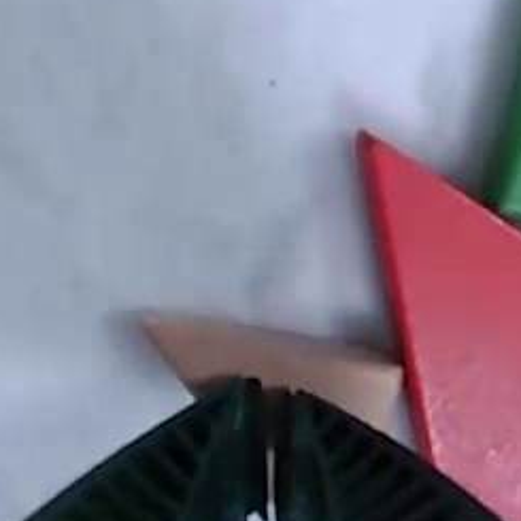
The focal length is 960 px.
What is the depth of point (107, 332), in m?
0.13
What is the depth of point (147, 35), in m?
0.12
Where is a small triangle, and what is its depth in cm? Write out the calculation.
Location: (273, 364)
Opposite edges: (151, 343), (399, 393)
Size in the image = sqrt((399 - 151)^2 + (393 - 343)^2) = 253 px
Actual size ≈ 3.3 cm
Distance from the camera = focal length * actual size / size in the image = 960 * 3.3 / 253 = 12.5 cm
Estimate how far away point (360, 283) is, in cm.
12.8
